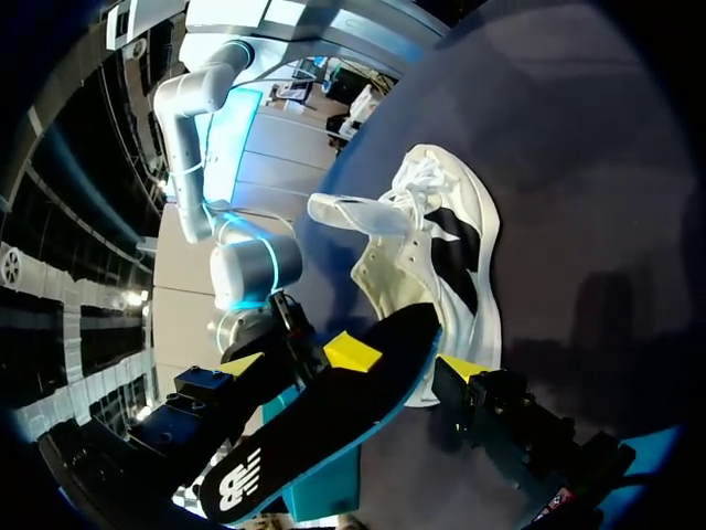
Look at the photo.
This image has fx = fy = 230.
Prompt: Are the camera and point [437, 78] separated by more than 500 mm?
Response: no

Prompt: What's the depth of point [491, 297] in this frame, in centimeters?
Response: approximately 19 cm

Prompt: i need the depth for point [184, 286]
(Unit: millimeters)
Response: approximately 1791 mm

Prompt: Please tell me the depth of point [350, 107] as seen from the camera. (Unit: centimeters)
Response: approximately 229 cm

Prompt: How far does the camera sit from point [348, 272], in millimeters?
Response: approximately 503 mm

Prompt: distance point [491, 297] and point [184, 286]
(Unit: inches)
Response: approximately 92 in

